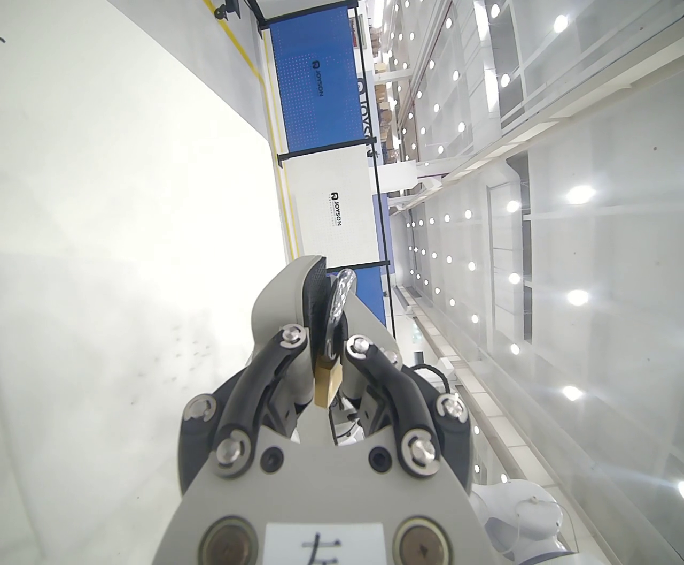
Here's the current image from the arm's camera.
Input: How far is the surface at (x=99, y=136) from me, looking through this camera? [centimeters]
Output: Estimated at 20.1 centimeters.
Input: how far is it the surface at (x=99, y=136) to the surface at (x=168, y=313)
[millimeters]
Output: I'd say 173 millimeters.
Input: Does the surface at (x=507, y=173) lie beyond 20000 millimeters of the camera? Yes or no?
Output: no
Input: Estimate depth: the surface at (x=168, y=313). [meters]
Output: It's roughly 0.270 meters from the lens.
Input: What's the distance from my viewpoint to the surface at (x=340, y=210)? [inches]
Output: Maybe 118.2 inches.
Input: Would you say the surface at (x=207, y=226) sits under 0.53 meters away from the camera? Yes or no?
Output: yes
